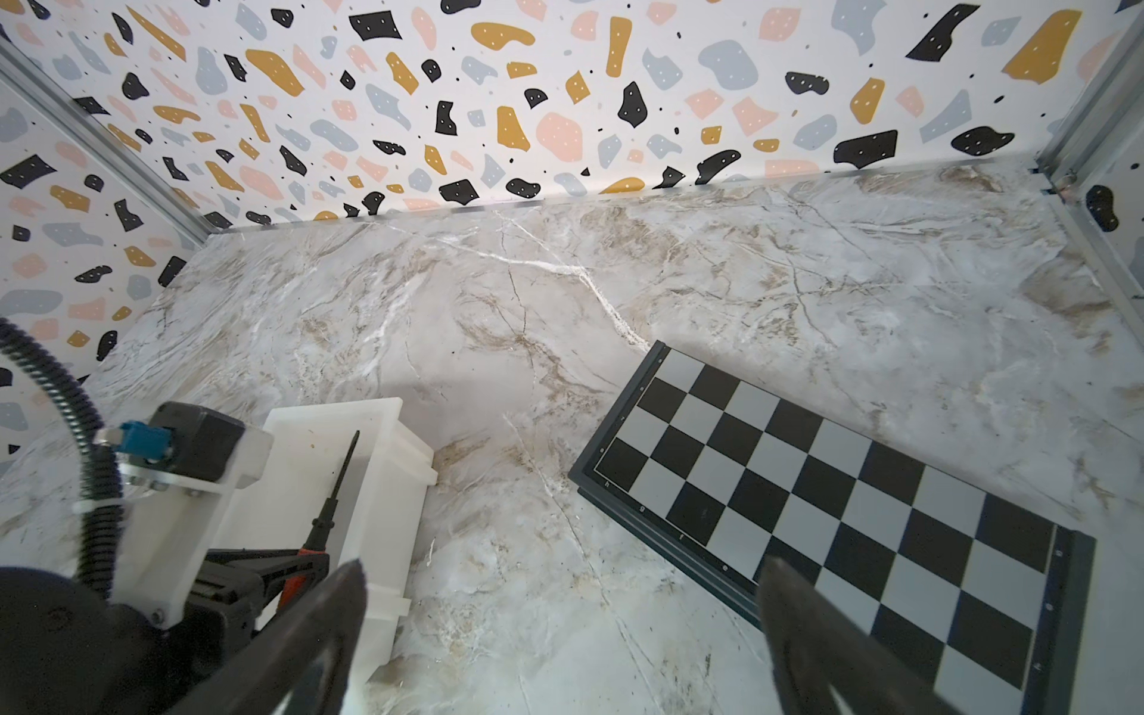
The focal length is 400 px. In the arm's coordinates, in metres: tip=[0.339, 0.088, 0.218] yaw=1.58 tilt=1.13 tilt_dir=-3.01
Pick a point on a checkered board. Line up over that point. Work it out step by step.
Checkered board: pixel (736, 480)
Spot straight below the gripper: (646, 648)
Offset right in the image ≈ 0.069 m
Offset up in the image ≈ 0.079 m
Image right, in the arm's axes = (cos(yaw), sin(yaw)) = (cos(1.58), sin(1.58)) = (-0.009, 1.000)
Image up, in the arm's axes = (-sin(yaw), cos(yaw)) = (-1.000, -0.009)
Move = offset right × image right + offset up × image up = 0.069 × (-0.009, 1.000) + 0.079 × (-1.000, -0.009) = (-0.080, 0.068) m
Goal = tip + move = (0.339, 0.088) + (-0.080, 0.068) = (0.259, 0.156) m
Distance to move = √((-0.080)² + 0.068²) = 0.105 m
Lined up already (within 0.02 m)? 0.105 ≥ 0.02, so no
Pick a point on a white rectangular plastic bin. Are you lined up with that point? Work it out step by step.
White rectangular plastic bin: pixel (271, 512)
Spot straight below the gripper: (646, 648)
Offset right in the image ≈ -0.274 m
Offset up in the image ≈ 0.080 m
Image right, in the arm's axes = (cos(yaw), sin(yaw)) = (cos(1.58), sin(1.58)) = (-0.009, 1.000)
Image up, in the arm's axes = (-sin(yaw), cos(yaw)) = (-1.000, -0.009)
Move = offset right × image right + offset up × image up = -0.274 × (-0.009, 1.000) + 0.080 × (-1.000, -0.009) = (-0.078, -0.275) m
Goal = tip + move = (0.339, 0.088) + (-0.078, -0.275) = (0.261, -0.187) m
Distance to move = √((-0.078)² + (-0.275)²) = 0.286 m
Lined up (within 0.02 m)? 0.286 ≥ 0.02, so no
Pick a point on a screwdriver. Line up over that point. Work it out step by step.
Screwdriver: pixel (319, 532)
Spot straight below the gripper: (646, 648)
Offset right in the image ≈ -0.225 m
Offset up in the image ≈ 0.063 m
Image right, in the arm's axes = (cos(yaw), sin(yaw)) = (cos(1.58), sin(1.58)) = (-0.009, 1.000)
Image up, in the arm's axes = (-sin(yaw), cos(yaw)) = (-1.000, -0.009)
Move = offset right × image right + offset up × image up = -0.225 × (-0.009, 1.000) + 0.063 × (-1.000, -0.009) = (-0.061, -0.226) m
Goal = tip + move = (0.339, 0.088) + (-0.061, -0.226) = (0.278, -0.138) m
Distance to move = √((-0.061)² + (-0.226)²) = 0.234 m
Lined up already (within 0.02 m)? 0.234 ≥ 0.02, so no
